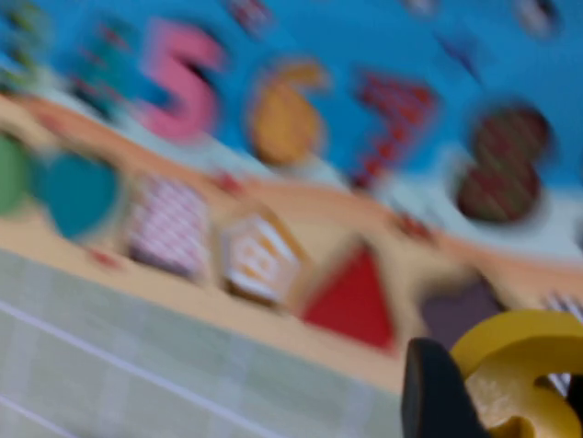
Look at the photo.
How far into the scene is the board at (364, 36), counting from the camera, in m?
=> 0.197
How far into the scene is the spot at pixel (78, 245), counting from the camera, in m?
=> 0.245
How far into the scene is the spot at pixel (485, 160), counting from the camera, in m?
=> 0.204
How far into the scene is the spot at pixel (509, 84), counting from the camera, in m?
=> 0.191
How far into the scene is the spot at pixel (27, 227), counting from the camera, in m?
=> 0.250
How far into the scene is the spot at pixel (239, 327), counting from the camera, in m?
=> 0.237
